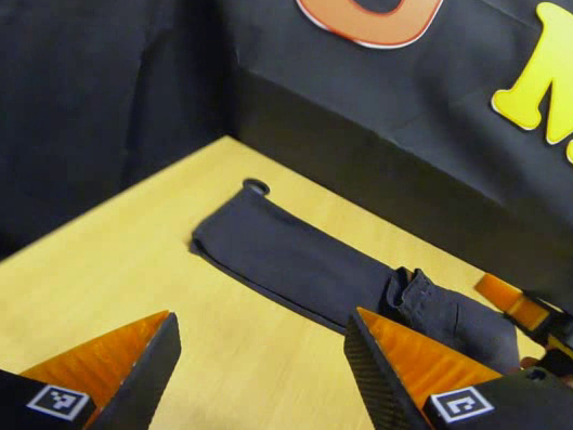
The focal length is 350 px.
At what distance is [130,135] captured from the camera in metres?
0.734

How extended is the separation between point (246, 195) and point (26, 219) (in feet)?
1.783

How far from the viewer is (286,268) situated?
0.460 metres

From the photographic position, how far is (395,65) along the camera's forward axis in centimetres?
55.1

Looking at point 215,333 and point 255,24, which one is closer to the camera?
point 215,333

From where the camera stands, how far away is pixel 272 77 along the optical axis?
2.021ft

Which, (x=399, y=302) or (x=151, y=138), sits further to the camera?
(x=151, y=138)

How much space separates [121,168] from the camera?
2.501 ft

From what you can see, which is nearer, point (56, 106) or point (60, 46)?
point (60, 46)

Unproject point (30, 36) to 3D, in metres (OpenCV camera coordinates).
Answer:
(-0.453, -0.343, 0.406)

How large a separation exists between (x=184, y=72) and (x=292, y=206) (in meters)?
0.417

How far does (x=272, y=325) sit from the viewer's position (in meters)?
0.370

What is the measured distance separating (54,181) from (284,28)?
24.20 inches

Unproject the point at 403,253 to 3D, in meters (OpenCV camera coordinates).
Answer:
(0.228, 0.090, 0.647)

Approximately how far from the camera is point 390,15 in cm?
51.4

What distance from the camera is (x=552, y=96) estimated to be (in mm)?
476

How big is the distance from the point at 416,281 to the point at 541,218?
35.6 centimetres

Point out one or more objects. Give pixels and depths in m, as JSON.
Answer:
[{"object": "jeans", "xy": [318, 275], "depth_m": 0.480}]
